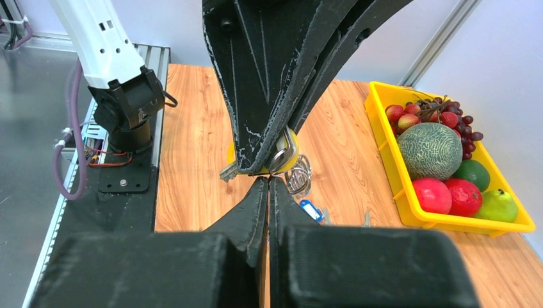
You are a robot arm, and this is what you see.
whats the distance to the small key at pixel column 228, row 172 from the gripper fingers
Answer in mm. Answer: 17 mm
